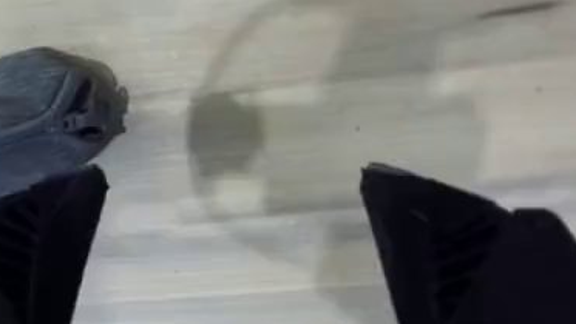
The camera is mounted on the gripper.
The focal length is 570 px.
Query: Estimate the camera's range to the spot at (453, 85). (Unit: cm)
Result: 38.7 cm.
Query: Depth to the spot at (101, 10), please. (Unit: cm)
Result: 37.1 cm.
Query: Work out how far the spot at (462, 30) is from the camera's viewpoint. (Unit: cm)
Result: 38.0 cm.
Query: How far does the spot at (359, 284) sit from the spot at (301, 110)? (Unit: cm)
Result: 13.2 cm.
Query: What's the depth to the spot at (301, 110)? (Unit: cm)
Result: 38.8 cm.
